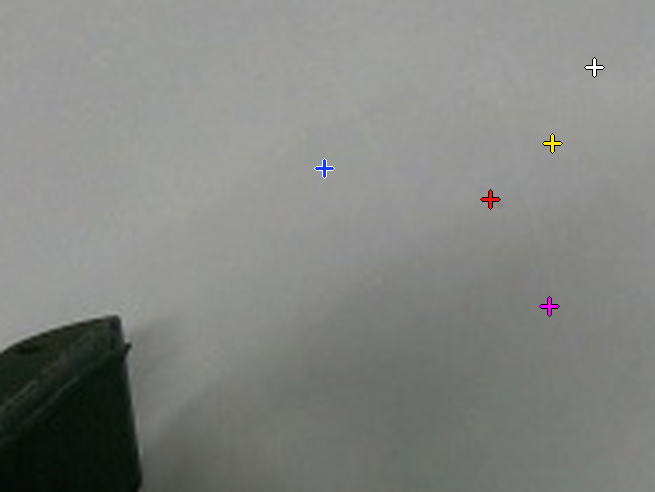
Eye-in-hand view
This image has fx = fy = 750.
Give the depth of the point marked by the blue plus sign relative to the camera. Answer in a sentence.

Seen from the camera, the point marked by the blue plus sign lies at a depth of 127mm.

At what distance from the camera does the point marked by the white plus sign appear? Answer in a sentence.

The point marked by the white plus sign appears at a camera distance of 131mm.

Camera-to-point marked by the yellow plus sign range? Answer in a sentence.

The point marked by the yellow plus sign has a depth from the camera of 124mm.

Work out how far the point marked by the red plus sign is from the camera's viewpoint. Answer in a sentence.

Relative to the camera, the point marked by the red plus sign sits at a depth of 122mm.

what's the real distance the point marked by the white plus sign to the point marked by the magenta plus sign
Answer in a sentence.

In the real scene, the point marked by the white plus sign and the point marked by the magenta plus sign are separated by 48mm, point to point.

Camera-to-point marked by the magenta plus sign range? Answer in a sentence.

The depth of the point marked by the magenta plus sign is 112mm.

